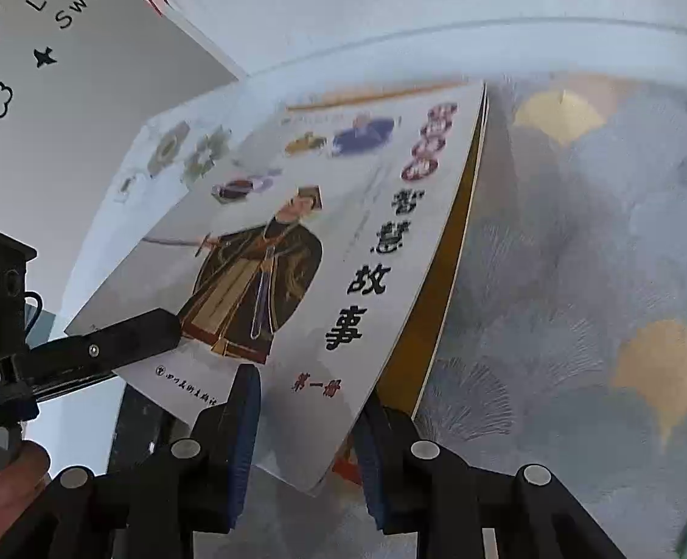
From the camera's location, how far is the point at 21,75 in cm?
81.8

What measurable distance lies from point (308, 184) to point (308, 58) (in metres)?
0.235

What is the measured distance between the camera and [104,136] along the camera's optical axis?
1164mm

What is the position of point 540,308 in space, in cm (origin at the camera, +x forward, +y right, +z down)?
(14.5, 8.5, 1.2)

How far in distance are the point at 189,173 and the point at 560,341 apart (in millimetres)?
368

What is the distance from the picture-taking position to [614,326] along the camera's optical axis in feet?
0.408

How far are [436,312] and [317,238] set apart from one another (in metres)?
0.059

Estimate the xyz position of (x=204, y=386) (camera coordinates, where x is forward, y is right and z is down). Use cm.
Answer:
(12.3, -4.9, 3.9)

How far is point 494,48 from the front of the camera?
218 mm

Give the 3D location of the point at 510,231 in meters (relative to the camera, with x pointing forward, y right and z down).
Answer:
(0.166, 0.080, -0.022)

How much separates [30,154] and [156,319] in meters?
1.386

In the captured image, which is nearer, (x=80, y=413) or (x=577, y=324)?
(x=577, y=324)

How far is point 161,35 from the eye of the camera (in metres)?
1.230

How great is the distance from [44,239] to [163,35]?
99.4cm

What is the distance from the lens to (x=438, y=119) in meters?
0.179

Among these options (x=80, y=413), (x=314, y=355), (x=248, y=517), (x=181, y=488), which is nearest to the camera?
(x=181, y=488)

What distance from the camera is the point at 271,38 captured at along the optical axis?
0.313 m

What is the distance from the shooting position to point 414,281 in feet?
0.390

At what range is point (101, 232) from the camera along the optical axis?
0.454 meters

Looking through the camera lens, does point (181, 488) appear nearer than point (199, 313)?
Yes

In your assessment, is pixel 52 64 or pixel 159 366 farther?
pixel 52 64

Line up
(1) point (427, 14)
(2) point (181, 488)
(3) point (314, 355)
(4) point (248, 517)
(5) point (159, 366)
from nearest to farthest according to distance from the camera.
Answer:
1. (2) point (181, 488)
2. (3) point (314, 355)
3. (5) point (159, 366)
4. (4) point (248, 517)
5. (1) point (427, 14)

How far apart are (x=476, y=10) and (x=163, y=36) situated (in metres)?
1.581
